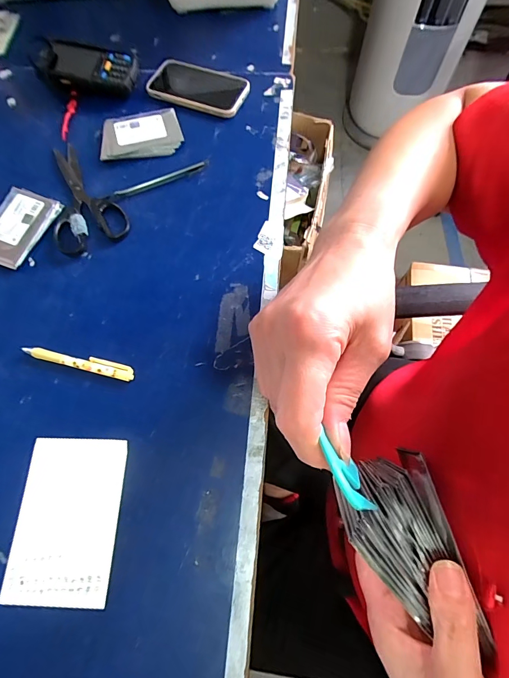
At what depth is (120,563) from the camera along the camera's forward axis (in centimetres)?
33.6

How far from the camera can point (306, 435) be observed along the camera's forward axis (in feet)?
0.508

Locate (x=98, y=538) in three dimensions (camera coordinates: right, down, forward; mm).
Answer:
(-152, 194, 343)

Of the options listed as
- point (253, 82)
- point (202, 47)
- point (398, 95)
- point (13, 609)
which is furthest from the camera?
point (398, 95)

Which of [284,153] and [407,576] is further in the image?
[284,153]

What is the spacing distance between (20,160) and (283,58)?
45.9 cm

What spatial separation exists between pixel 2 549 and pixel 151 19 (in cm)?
85.1

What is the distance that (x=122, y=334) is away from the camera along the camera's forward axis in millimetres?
414

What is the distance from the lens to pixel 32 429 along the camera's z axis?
381mm

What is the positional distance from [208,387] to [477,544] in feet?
0.876

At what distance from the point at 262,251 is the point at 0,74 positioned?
1.876 ft

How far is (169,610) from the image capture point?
0.318m

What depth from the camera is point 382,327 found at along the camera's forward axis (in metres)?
0.177

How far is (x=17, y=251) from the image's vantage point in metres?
0.456

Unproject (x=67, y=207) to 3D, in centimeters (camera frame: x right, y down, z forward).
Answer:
(-25.5, -17.8, 48.0)

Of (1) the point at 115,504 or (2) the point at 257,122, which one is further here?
(2) the point at 257,122

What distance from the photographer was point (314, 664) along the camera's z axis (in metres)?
0.458

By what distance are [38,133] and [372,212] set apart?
0.578 metres

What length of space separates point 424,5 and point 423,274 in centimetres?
85.3

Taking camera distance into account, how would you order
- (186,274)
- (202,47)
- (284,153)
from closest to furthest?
(186,274), (284,153), (202,47)

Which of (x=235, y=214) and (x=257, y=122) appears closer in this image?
(x=235, y=214)

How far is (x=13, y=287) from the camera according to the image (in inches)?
17.43

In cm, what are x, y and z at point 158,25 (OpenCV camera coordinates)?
(-17.6, -57.3, 64.5)
